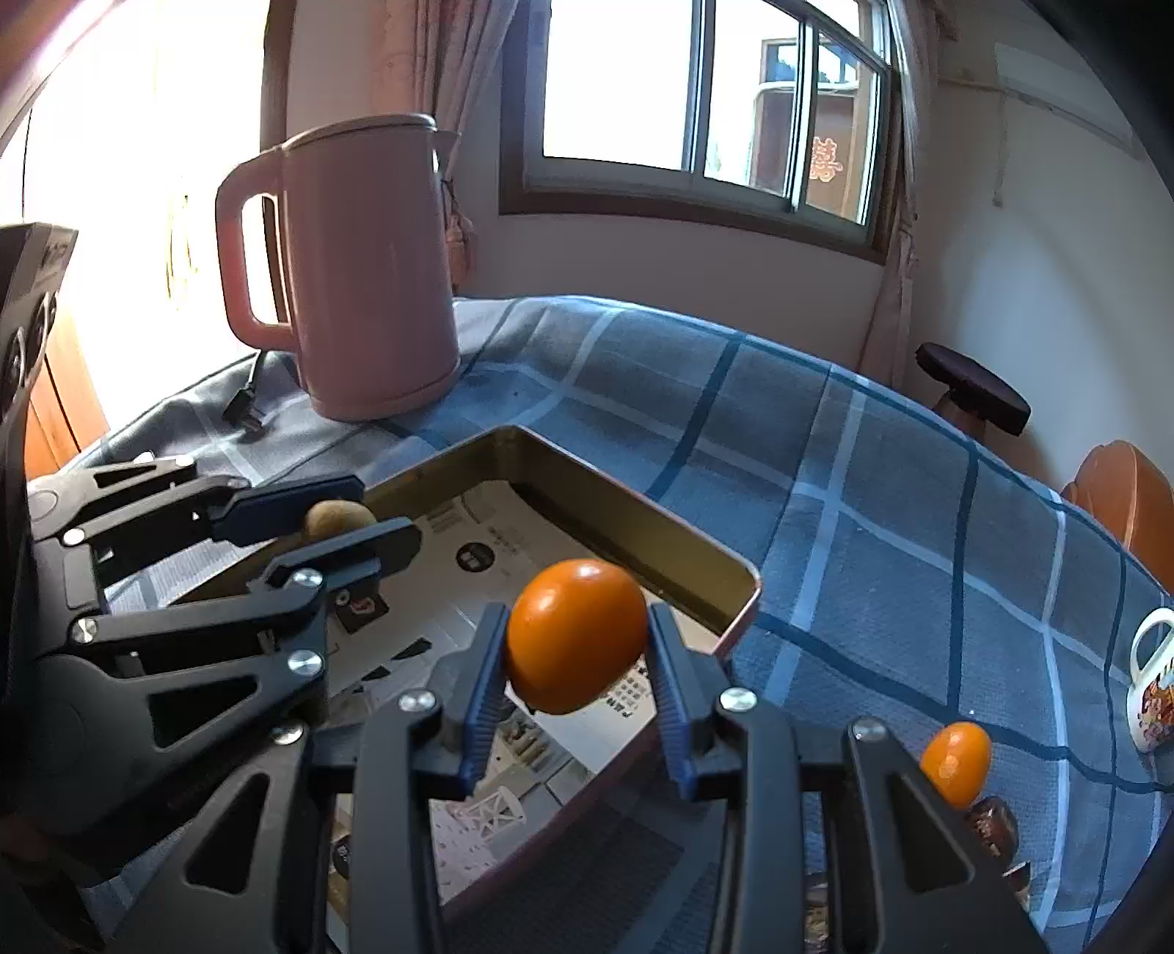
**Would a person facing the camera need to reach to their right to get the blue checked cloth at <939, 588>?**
No.

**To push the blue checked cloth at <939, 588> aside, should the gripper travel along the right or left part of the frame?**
Right.

